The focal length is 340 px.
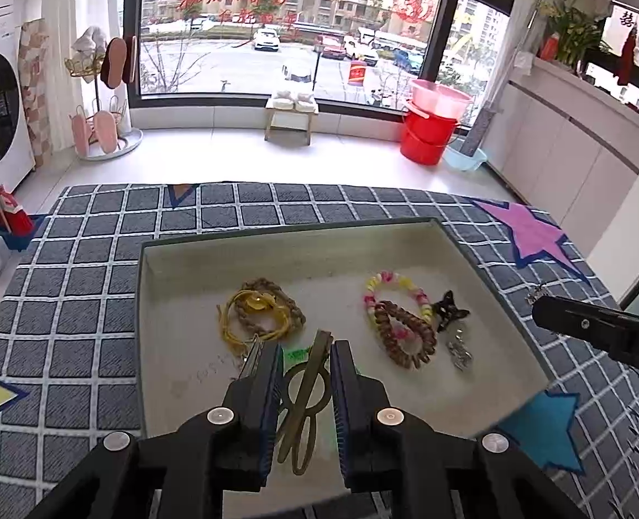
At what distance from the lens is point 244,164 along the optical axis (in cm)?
152.4

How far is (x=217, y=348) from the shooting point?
0.23 m

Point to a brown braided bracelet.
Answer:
(257, 312)

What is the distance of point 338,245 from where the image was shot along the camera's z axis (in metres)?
0.31

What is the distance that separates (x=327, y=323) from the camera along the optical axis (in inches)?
10.36

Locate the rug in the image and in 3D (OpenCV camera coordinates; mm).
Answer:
(83, 273), at (-210, 12, 251)

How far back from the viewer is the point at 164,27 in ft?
4.58

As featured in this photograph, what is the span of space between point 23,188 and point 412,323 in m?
1.75

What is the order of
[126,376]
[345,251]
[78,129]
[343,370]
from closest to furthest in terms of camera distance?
[343,370]
[126,376]
[345,251]
[78,129]

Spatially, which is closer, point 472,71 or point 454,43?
point 454,43

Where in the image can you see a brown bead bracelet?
(406, 334)

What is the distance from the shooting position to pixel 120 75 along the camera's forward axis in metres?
1.19

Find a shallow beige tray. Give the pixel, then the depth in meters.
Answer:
(193, 306), 0.251 meters

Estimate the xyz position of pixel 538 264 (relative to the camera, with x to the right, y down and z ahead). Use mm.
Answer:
(292, 6, 388)

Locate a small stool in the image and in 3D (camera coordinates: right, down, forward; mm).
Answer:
[290,118], at (-153, -767, 1741)

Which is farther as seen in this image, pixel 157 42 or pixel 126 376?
pixel 157 42

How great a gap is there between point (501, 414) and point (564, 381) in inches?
5.37

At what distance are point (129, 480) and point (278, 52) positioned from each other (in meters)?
2.02

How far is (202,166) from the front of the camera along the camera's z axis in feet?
4.79

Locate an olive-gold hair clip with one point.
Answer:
[304, 400]

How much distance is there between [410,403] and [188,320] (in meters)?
0.17

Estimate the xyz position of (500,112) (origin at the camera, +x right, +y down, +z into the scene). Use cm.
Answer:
(115.9, -93.4, 180.8)

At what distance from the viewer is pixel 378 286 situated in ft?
0.98
